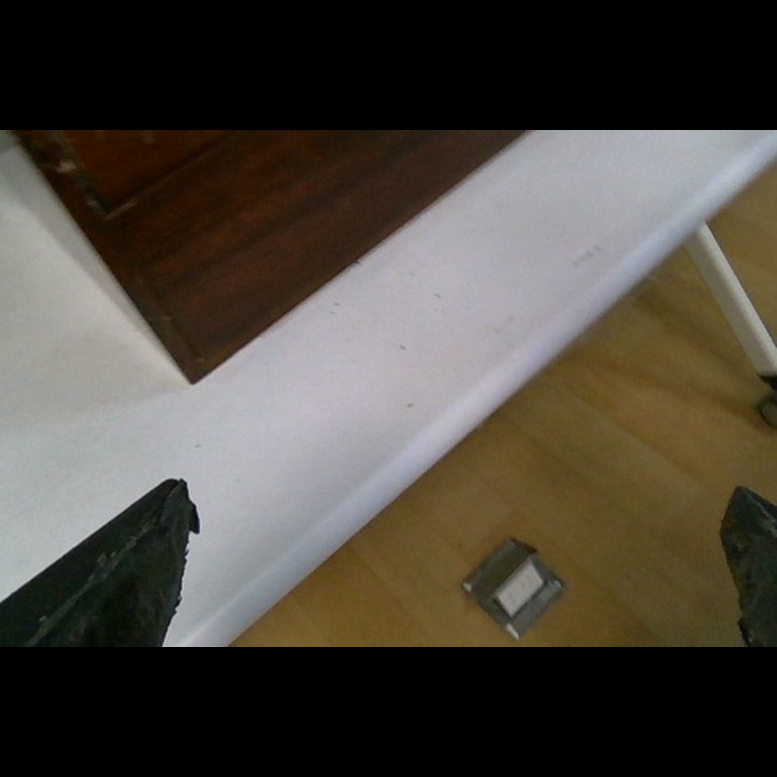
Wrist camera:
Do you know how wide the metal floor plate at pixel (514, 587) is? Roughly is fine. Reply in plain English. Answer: It's about 5 in across.
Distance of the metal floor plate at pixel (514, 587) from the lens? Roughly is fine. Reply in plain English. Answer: The metal floor plate at pixel (514, 587) sits about 41 in away.
